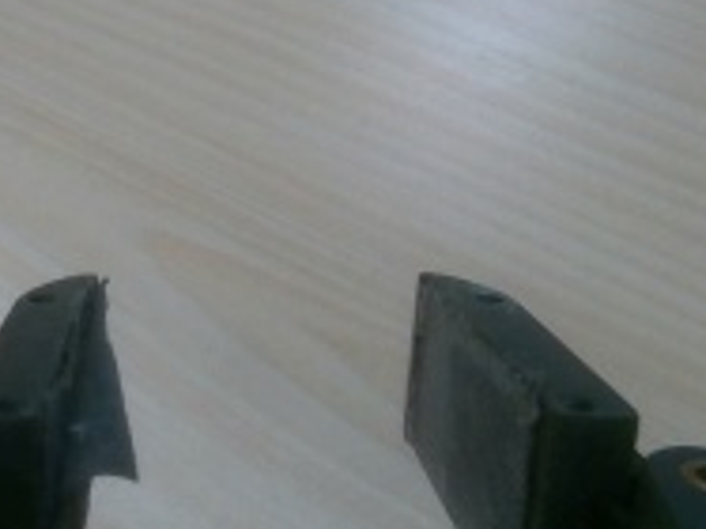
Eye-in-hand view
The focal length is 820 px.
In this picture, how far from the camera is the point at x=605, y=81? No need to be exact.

27 centimeters

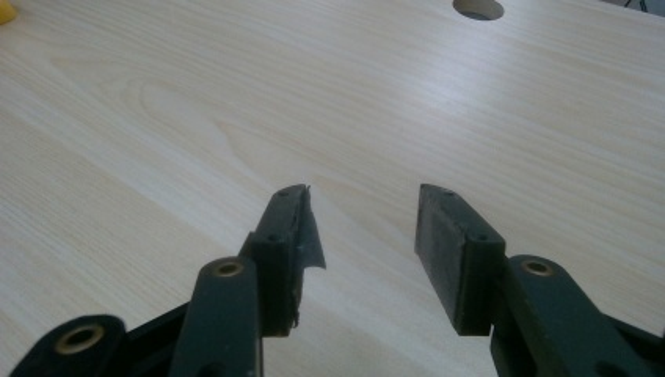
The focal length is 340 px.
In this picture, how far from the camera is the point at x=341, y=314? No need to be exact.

16 centimeters

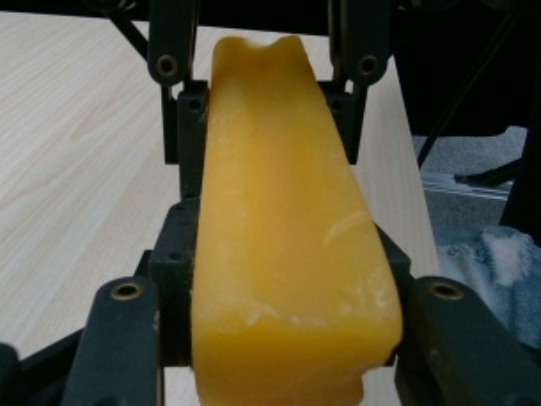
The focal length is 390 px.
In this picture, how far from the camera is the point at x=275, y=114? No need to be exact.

10 centimeters

